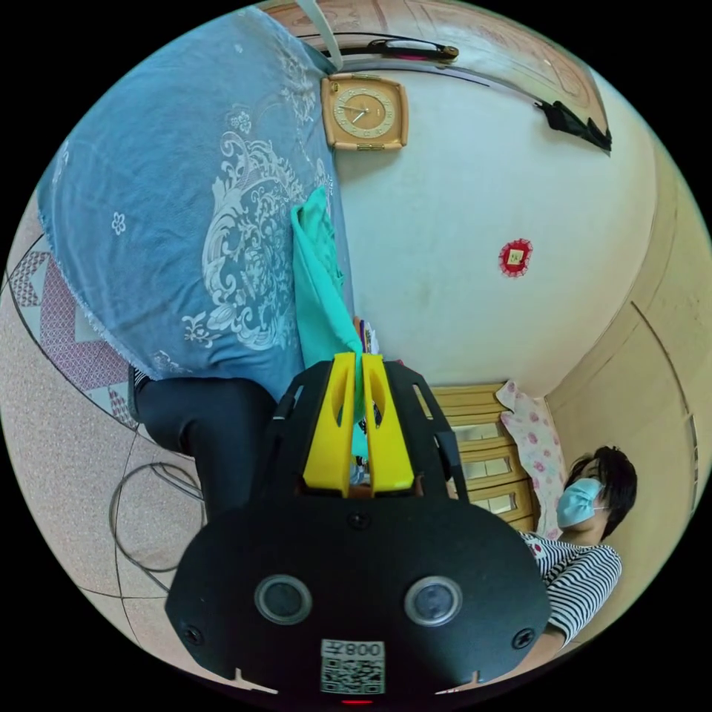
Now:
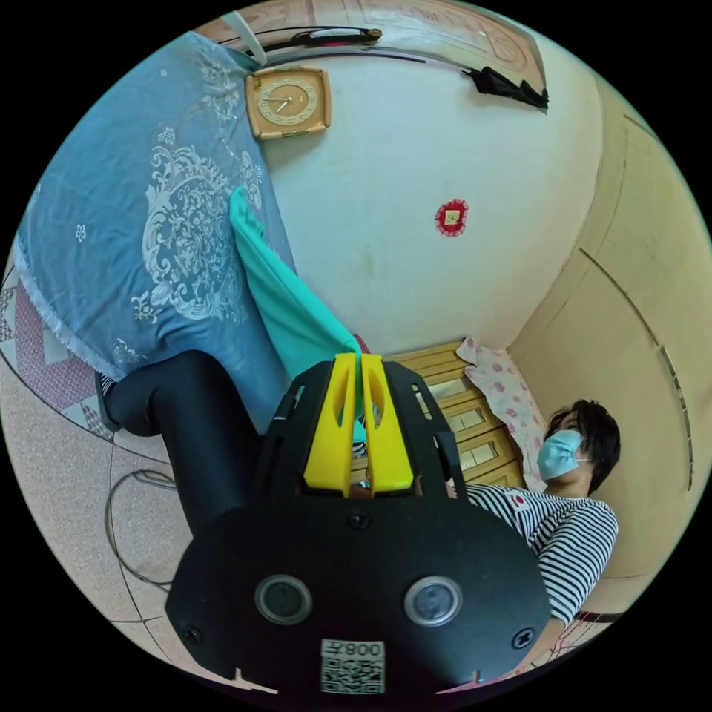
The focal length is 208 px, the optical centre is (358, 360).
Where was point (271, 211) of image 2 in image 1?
[338, 227]
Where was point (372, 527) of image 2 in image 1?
on the gripper
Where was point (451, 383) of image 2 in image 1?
[484, 426]
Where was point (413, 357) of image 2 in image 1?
[452, 392]
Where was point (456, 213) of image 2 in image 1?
[520, 253]
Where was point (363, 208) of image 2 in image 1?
[430, 236]
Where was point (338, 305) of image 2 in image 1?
[388, 329]
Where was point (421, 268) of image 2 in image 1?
[477, 306]
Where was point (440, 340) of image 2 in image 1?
[481, 380]
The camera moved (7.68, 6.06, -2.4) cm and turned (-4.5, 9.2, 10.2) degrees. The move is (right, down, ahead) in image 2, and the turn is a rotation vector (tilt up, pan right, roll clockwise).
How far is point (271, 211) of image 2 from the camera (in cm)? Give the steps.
Same point in image 1: (338, 227)
Lens distortion: too large to triangulate
Estimated depth ~ 77.8 cm
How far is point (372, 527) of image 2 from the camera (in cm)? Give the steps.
Same point in image 1: it moves with the camera, so can't triangulate
Estimated depth ~ 4.5 cm
